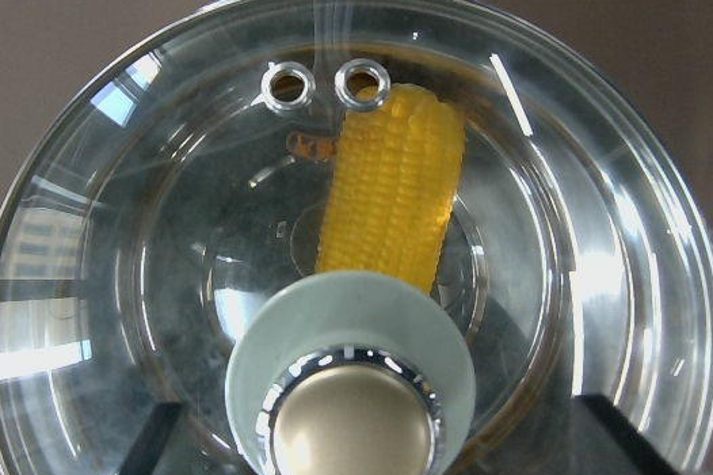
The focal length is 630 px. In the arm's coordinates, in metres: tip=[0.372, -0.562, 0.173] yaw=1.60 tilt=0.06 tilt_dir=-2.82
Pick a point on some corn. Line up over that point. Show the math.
Corn: pixel (401, 149)
Where the gripper would land: (376, 412)
Gap right in the image ≈ 0.015 m
Gap up in the image ≈ 0.067 m
Image right, in the arm's axes = (cos(yaw), sin(yaw)) = (cos(1.60), sin(1.60)) = (-0.029, 1.000)
Image up, in the arm's axes = (-sin(yaw), cos(yaw)) = (-1.000, -0.029)
Move = gap right × image right + gap up × image up = 0.015 × (-0.029, 1.000) + 0.067 × (-1.000, -0.029) = (-0.067, 0.013) m
Target = tip + move = (0.372, -0.562) + (-0.067, 0.013) = (0.305, -0.549) m
Length of the move = √((-0.067)² + 0.013²) = 0.068 m
Lined up to begin with (within 0.02 m)? 0.068 ≥ 0.02, so no
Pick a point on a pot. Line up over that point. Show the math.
Pot: pixel (155, 258)
Where the gripper would land: (376, 412)
Gap right in the image ≈ -0.088 m
Gap up in the image ≈ 0.023 m
Image right, in the arm's axes = (cos(yaw), sin(yaw)) = (cos(1.60), sin(1.60)) = (-0.029, 1.000)
Image up, in the arm's axes = (-sin(yaw), cos(yaw)) = (-1.000, -0.029)
Move = gap right × image right + gap up × image up = -0.088 × (-0.029, 1.000) + 0.023 × (-1.000, -0.029) = (-0.020, -0.089) m
Target = tip + move = (0.372, -0.562) + (-0.020, -0.089) = (0.352, -0.651) m
Length of the move = √((-0.020)² + (-0.089)²) = 0.091 m
Lined up to begin with (within 0.02 m)? 0.091 ≥ 0.02, so no
